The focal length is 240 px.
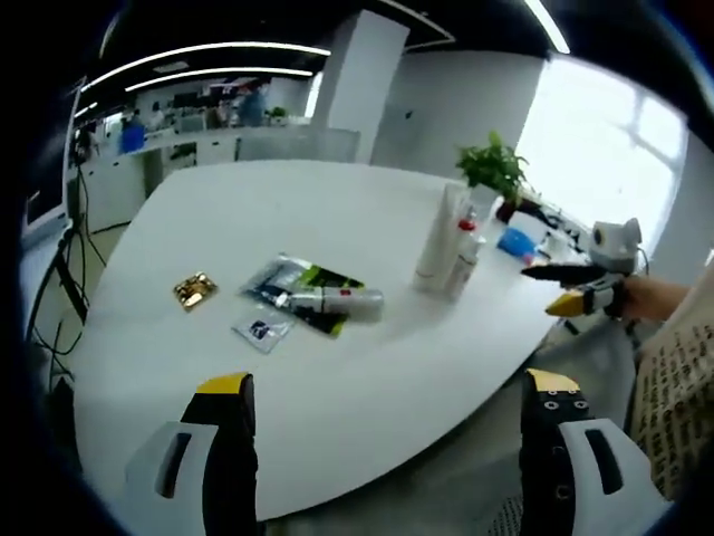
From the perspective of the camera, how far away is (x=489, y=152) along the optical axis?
2.922 ft

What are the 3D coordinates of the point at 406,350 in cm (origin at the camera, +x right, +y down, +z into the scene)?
(3.4, 9.7, 29.5)

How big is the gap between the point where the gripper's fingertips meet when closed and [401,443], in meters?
0.14

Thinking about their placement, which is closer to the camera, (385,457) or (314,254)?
(385,457)

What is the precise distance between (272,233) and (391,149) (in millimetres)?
3184

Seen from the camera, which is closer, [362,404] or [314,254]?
[362,404]

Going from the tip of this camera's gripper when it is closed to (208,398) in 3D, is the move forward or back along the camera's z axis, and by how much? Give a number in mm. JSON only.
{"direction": "back", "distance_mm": 56}

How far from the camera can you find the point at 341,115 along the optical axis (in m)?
2.22

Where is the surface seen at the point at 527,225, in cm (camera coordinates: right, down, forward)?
(47.3, -16.1, 64.8)

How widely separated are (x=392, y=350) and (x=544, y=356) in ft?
0.86

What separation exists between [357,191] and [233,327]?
24.70 inches

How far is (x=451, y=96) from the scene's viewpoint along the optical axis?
7.088 feet

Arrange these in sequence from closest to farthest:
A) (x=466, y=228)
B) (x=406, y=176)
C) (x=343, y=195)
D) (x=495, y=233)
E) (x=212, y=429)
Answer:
(x=212, y=429), (x=466, y=228), (x=343, y=195), (x=495, y=233), (x=406, y=176)

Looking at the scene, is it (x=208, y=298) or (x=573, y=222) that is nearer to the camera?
(x=208, y=298)

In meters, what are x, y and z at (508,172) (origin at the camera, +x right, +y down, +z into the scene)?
(0.563, -0.452, 0.867)

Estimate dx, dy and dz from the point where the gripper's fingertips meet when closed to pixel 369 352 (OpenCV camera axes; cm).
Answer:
(-1.1, 4.4, 15.5)

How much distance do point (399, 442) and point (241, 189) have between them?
0.72m

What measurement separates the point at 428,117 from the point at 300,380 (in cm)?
316.3

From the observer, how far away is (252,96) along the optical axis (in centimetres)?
251.3

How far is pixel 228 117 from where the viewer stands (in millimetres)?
2812

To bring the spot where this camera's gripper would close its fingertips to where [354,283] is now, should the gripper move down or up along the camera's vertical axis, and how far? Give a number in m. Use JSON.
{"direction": "up", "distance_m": 0.038}

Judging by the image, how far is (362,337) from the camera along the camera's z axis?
0.29 metres

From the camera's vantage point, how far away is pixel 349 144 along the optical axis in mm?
1797

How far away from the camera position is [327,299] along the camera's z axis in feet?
0.96

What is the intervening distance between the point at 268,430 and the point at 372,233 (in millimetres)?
441

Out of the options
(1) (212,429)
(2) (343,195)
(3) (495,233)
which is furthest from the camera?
(3) (495,233)

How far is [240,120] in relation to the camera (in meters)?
2.64
